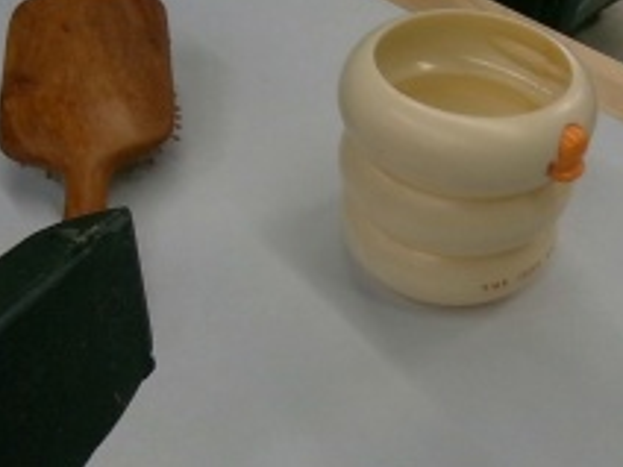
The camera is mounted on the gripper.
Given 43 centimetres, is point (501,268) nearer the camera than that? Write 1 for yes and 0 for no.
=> 1
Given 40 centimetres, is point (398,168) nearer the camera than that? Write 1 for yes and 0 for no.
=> 1
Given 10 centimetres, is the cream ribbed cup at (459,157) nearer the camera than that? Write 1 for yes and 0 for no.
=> 0
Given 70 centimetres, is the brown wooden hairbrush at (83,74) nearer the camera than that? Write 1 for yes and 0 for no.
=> 1
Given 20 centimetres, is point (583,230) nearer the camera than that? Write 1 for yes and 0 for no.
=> 0
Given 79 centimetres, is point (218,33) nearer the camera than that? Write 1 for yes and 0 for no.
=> 1
